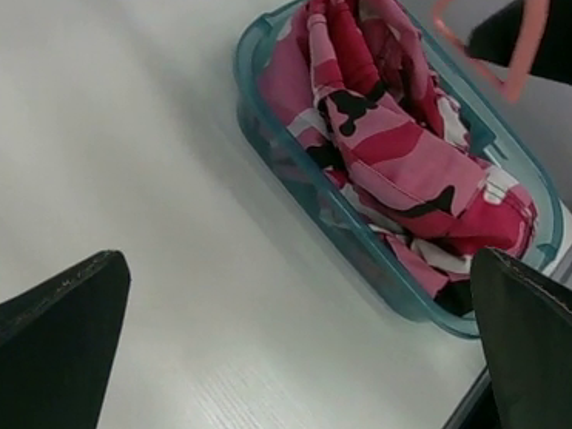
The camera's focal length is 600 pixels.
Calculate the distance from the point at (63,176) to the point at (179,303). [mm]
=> 144
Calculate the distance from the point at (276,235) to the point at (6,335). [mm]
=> 482
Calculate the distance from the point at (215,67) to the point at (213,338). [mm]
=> 275
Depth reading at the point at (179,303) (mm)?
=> 510
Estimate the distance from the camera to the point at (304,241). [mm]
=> 585
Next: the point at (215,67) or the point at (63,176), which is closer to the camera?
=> point at (63,176)
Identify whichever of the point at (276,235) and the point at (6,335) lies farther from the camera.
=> point at (276,235)
